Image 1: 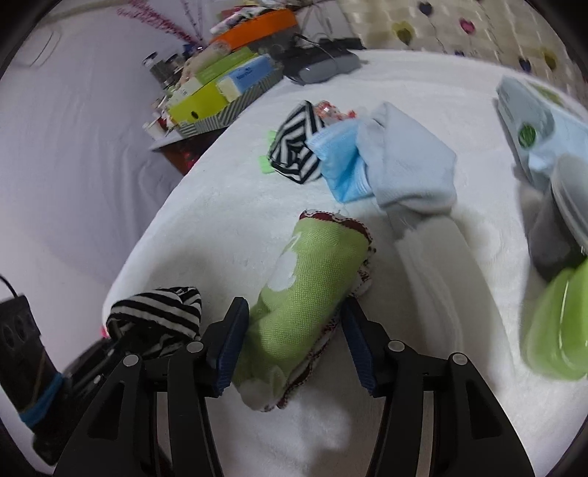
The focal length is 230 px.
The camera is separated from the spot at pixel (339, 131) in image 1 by 138 mm.
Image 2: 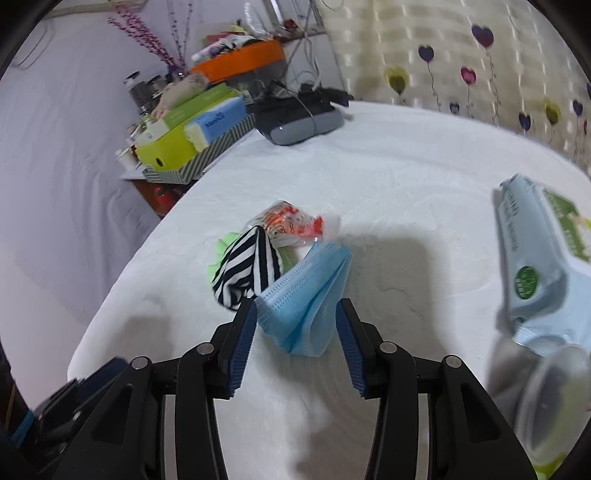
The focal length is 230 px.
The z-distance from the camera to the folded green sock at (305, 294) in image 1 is 100 mm.
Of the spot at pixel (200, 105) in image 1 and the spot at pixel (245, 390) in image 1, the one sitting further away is the spot at pixel (200, 105) in image 1.
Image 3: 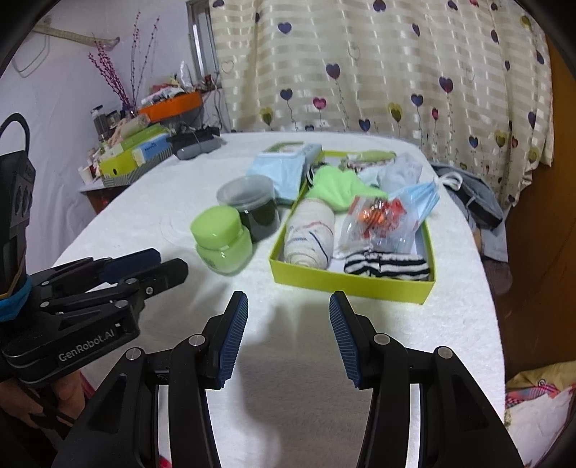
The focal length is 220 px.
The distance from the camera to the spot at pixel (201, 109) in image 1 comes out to 422 mm.
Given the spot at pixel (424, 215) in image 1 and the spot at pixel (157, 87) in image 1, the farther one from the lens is the spot at pixel (157, 87) in image 1.
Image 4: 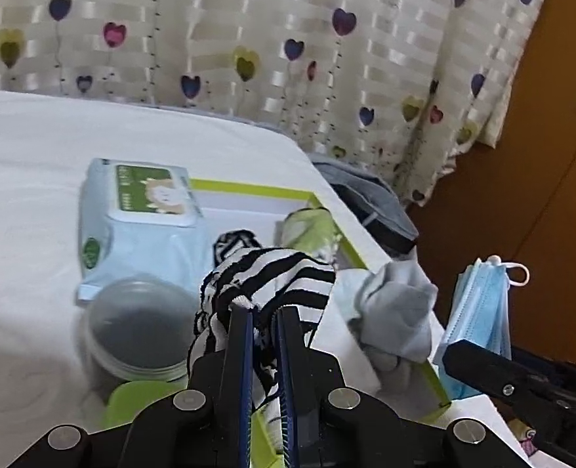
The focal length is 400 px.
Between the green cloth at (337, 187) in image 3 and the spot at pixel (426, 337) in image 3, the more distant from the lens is the green cloth at (337, 187) in image 3.
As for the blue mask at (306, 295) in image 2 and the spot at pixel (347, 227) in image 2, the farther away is the spot at pixel (347, 227) in image 2.
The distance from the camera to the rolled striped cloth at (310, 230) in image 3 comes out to 197 mm.
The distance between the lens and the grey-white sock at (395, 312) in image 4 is 286 mm.
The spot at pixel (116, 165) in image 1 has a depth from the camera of 733 mm.
